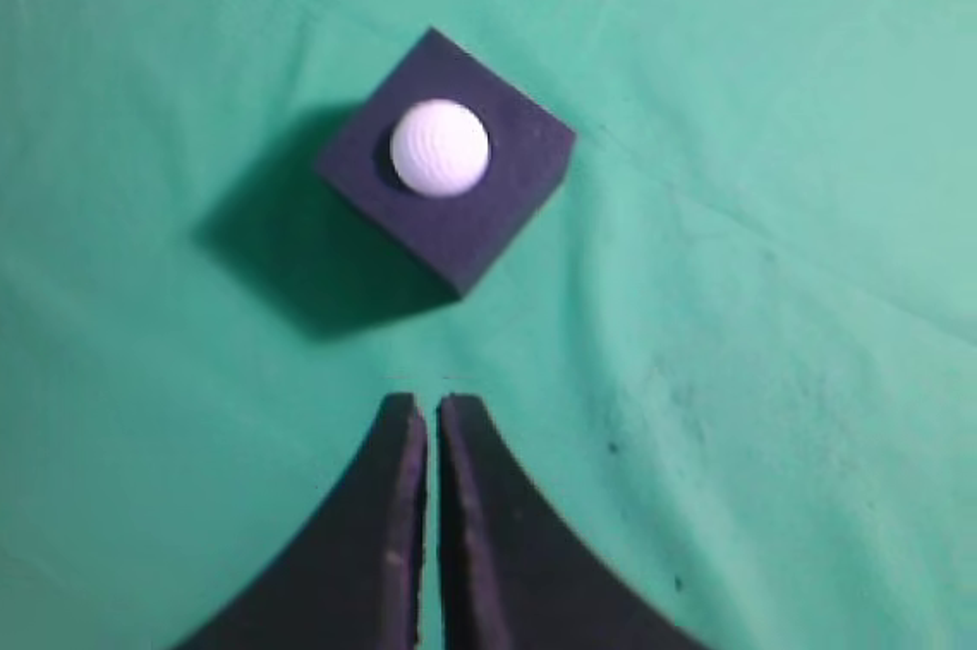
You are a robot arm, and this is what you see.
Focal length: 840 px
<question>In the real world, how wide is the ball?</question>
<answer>around 4.1 cm</answer>
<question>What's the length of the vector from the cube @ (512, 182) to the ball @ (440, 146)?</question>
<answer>around 3.5 cm</answer>
